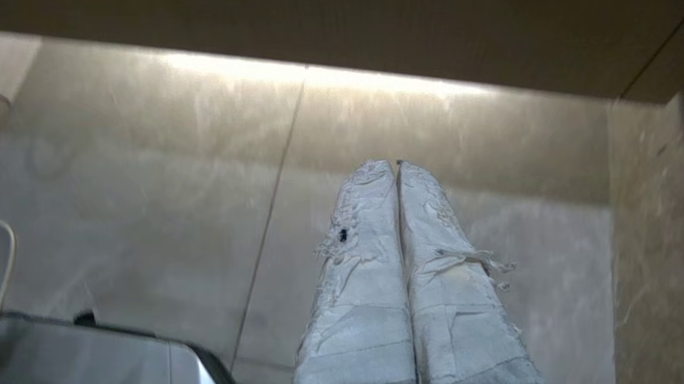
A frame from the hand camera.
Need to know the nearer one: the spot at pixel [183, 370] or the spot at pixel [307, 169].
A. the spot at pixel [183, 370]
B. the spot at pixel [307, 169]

A

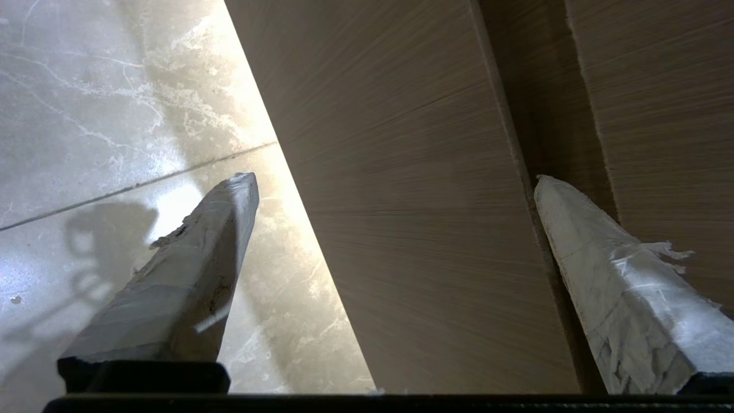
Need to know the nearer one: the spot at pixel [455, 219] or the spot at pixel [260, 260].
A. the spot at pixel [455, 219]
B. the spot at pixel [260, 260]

A

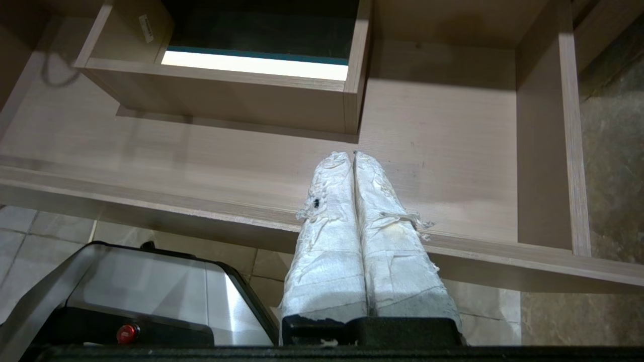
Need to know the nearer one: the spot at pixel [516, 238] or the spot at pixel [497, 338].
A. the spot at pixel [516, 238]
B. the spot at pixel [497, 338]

A

